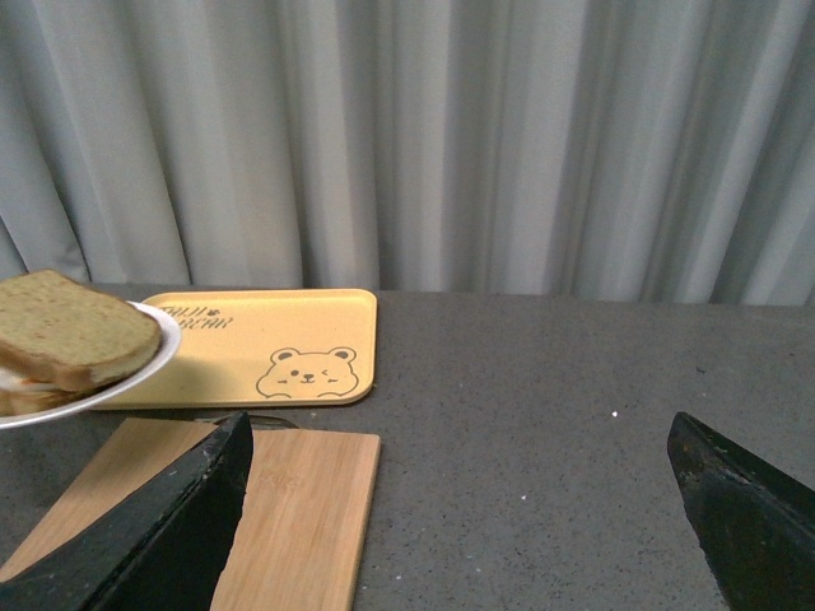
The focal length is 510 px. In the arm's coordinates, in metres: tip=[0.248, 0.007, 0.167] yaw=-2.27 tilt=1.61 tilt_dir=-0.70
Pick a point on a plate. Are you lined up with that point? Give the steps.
Plate: pixel (161, 350)
Spot straight below the gripper: below the image
Gap right in the image: about -0.224 m
Gap up in the image: about 0.286 m
Image right, in the arm's axes = (cos(yaw), sin(yaw)) = (cos(-2.27), sin(-2.27)) = (-0.644, -0.765)
Image up, in the arm's axes = (-sin(yaw), cos(yaw)) = (0.765, -0.644)
Move = gap right * image right + gap up * image up = -0.224 * (-0.644, -0.765) + 0.286 * (0.765, -0.644) = (0.363, -0.013) m
Goal = tip + move = (0.248, 0.007) + (0.363, -0.013) = (0.611, -0.006) m
Distance to move = sqrt(0.363^2 + (-0.013)^2) = 0.363 m
Lined up (within 0.02 m)? 0.363 >= 0.02, so no
